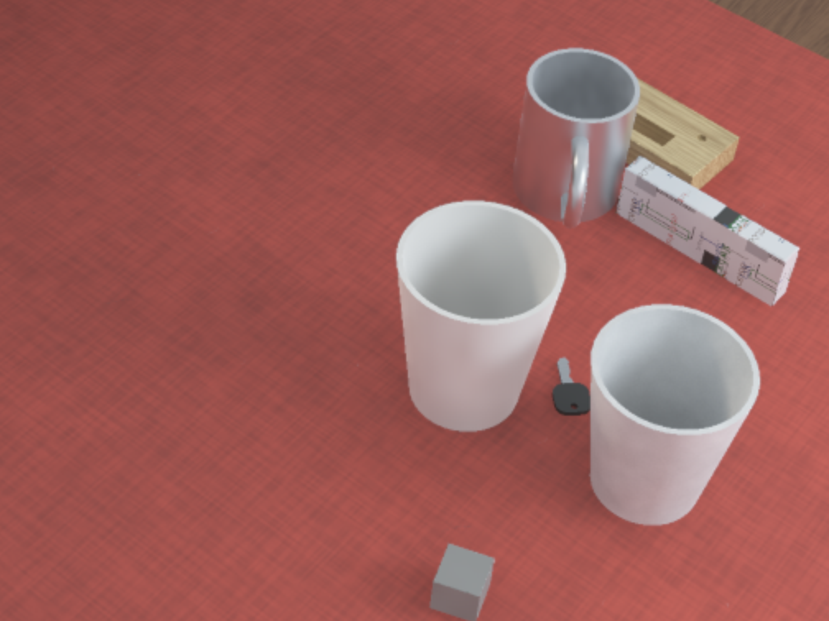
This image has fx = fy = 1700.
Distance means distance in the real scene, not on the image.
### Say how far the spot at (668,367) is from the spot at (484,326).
about 4.4 inches

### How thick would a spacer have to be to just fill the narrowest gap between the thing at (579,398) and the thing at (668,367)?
about 0.8 inches

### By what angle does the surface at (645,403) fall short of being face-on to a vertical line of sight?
about 82 degrees

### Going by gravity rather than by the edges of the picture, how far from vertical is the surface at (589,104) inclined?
about 0 degrees

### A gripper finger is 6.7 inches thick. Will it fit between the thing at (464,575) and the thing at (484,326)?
nope

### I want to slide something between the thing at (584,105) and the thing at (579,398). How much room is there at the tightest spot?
about 3.2 inches

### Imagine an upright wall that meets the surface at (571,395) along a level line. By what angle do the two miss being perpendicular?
about 1 degree

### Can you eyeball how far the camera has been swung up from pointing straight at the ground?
about 42 degrees

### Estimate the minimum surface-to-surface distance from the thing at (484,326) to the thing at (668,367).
about 1.1 inches

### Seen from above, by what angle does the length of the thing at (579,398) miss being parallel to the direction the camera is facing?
about 11 degrees

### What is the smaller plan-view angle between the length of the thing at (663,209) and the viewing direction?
about 54 degrees

